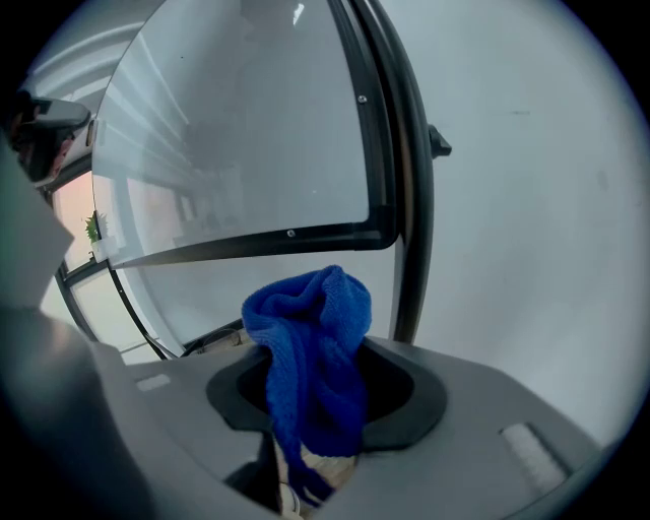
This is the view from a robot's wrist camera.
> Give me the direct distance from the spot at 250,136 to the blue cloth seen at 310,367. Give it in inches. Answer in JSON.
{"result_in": 7}
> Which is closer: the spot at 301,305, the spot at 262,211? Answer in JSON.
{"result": "spot at 301,305"}
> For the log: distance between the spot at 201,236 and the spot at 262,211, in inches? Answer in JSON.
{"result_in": 4}
